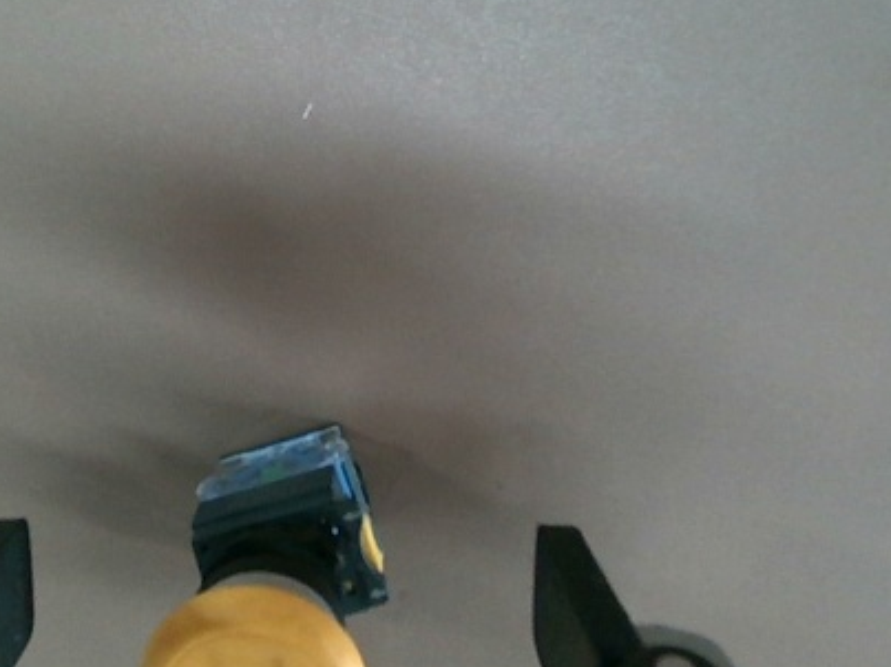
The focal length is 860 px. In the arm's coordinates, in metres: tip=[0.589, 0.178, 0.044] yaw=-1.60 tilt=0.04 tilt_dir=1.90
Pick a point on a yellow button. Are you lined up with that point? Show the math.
Yellow button: pixel (266, 630)
Where the gripper would land: (291, 546)
Error right in the image ≈ -0.001 m
Error up in the image ≈ -0.001 m
Image right, in the arm's axes = (cos(yaw), sin(yaw)) = (cos(-1.60), sin(-1.60)) = (-0.029, -1.000)
Image up, in the arm's axes = (-sin(yaw), cos(yaw)) = (1.000, -0.029)
Move = error right × image right + error up × image up = -0.001 × (-0.029, -1.000) + (-0.001) × (1.000, -0.029) = (-0.001, 0.001) m
Goal = tip + move = (0.589, 0.178) + (-0.001, 0.001) = (0.588, 0.179) m
Length of the move = √((-0.001)² + 0.001²) = 0.001 m
Lined up (within 0.02 m)? 0.001 < 0.02, so yes
